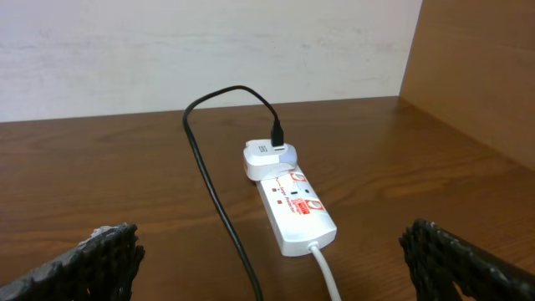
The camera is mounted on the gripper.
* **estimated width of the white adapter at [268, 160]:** 6.8 centimetres.
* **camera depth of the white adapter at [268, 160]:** 34.9 centimetres.
